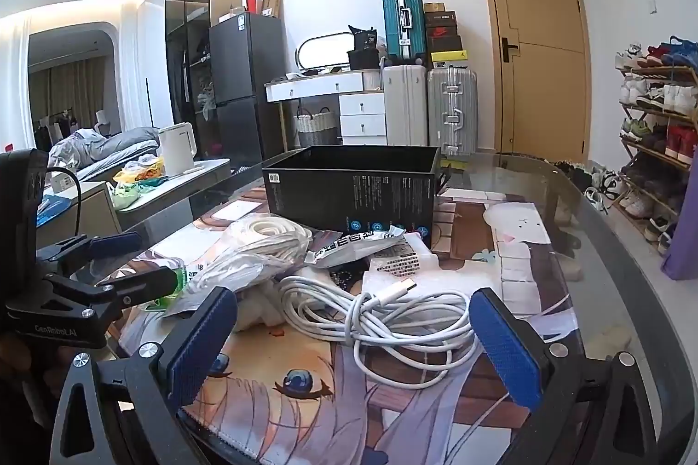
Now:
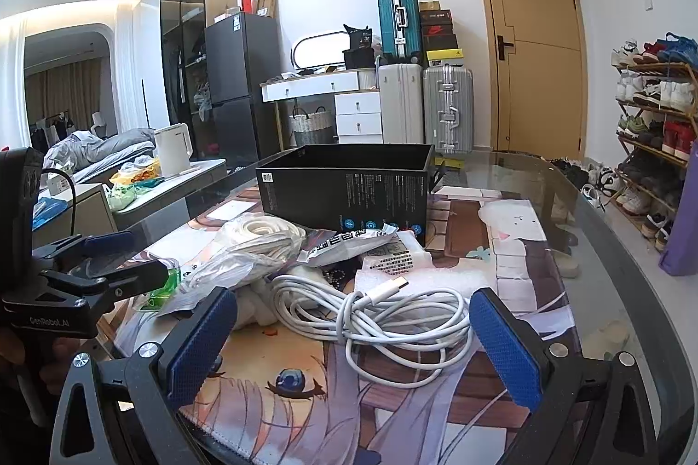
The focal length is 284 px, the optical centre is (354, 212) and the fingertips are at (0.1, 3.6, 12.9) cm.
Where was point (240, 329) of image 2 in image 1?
[247, 330]
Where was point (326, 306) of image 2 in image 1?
[335, 307]
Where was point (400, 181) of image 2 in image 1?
[407, 183]
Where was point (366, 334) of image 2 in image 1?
[374, 335]
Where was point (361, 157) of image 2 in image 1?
[368, 159]
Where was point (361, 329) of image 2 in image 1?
[370, 330]
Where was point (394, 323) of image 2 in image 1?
[402, 325]
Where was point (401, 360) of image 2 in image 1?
[408, 361]
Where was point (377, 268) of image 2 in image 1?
[384, 270]
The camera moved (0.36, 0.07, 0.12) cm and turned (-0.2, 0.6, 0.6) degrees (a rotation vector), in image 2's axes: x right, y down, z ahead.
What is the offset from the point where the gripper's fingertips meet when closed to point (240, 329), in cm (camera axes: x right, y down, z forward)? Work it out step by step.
Same point in image 1: (247, 330)
Lens distortion: too large to triangulate
Depth ~ 17.6 cm
Right of the camera ~ -8.0 cm
Down from the camera ~ 8.3 cm
From the fingertips = (right, down, depth) - fingertips = (-8.0, 8.3, 17.6) - (0.1, 3.6, 12.9) = (-8.1, 4.7, 4.7) cm
Between the fingers? no
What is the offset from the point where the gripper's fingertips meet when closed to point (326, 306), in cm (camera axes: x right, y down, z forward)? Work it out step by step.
Same point in image 1: (335, 307)
Lens distortion: small
With the camera's turn undone = (335, 307) rotated by (0.2, -0.6, -0.6) degrees = (333, 306)
Shift in x = 333 - 326 = 7 px, too small to triangulate
Depth ~ 15.3 cm
Right of the camera ~ -1.5 cm
Down from the camera ~ 5.3 cm
From the fingertips = (right, down, depth) - fingertips = (-1.5, 5.3, 15.3) - (0.1, 3.6, 12.9) = (-1.6, 1.7, 2.4) cm
Between the fingers? no
